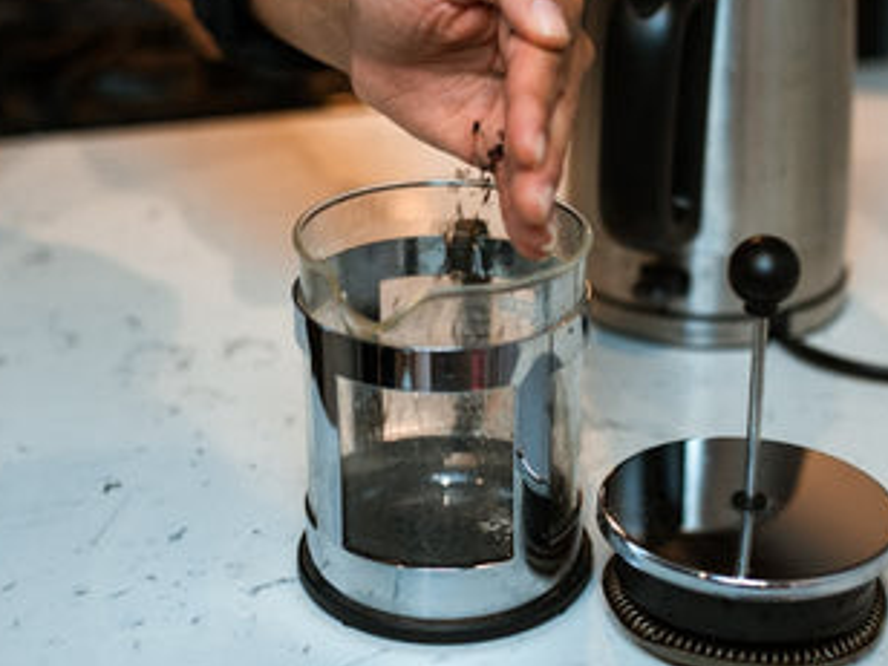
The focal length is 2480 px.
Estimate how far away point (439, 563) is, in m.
0.953
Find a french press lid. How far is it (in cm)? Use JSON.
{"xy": [748, 531], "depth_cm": 94.1}
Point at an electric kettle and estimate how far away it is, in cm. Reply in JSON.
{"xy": [710, 102], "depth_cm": 111.7}
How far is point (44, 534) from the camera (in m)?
1.029
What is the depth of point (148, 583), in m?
0.998
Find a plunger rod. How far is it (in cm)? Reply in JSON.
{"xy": [759, 301], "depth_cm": 93.5}
